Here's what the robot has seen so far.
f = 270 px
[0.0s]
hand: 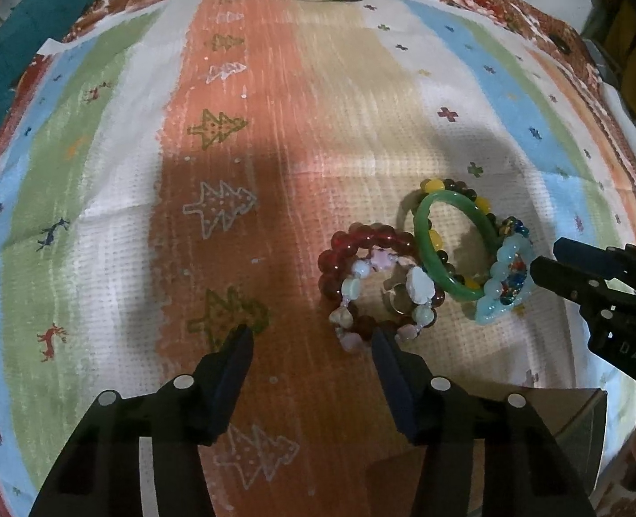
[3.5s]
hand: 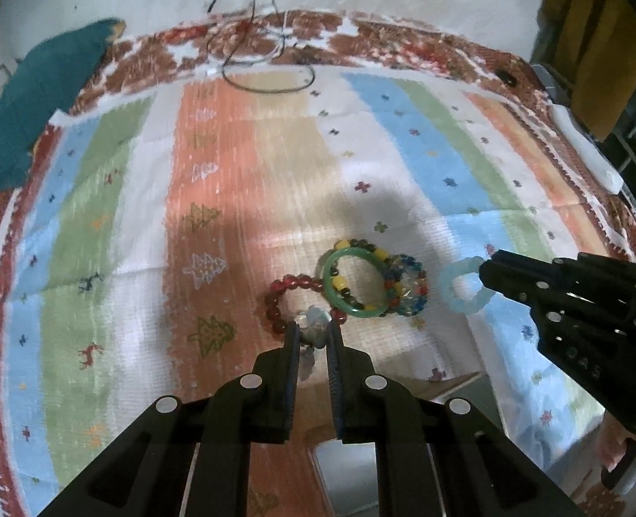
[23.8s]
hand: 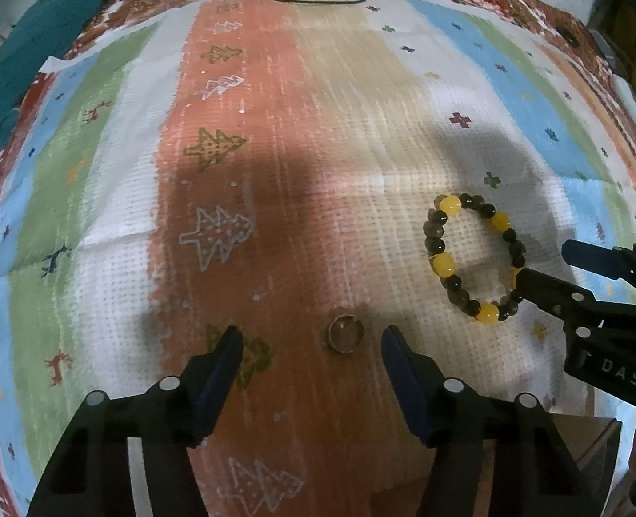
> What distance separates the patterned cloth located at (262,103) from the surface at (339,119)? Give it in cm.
5.8 centimetres.
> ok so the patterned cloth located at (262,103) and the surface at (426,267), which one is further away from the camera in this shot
The patterned cloth located at (262,103).
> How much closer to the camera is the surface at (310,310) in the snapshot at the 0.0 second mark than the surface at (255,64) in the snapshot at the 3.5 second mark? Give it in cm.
32.8 centimetres.
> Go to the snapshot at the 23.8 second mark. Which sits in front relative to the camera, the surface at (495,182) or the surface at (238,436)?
The surface at (238,436).
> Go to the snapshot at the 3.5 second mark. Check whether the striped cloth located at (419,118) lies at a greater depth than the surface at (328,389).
Yes.
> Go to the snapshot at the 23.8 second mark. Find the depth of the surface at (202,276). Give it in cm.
13.5 centimetres.
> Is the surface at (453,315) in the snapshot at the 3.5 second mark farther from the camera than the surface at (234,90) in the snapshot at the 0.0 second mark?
Yes.
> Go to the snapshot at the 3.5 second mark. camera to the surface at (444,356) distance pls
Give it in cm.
23.5 centimetres.
